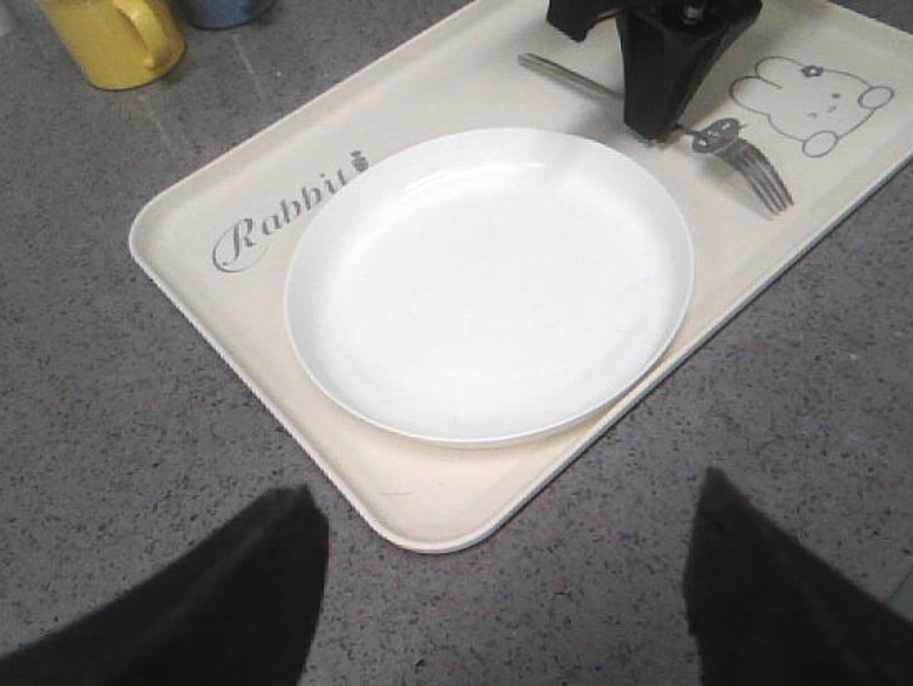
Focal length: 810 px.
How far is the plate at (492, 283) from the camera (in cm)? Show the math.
Real span ≈ 18.1 cm
Edge pixels: (286, 287), (691, 287)
Span in the image = 691 − 286 = 405 px
Distance from the camera = focal length × real span ÷ span in the image = 810 × 18.1 ÷ 405 = 36.2 cm
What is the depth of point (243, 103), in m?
0.49
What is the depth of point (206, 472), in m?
0.34
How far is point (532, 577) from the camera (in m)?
0.30
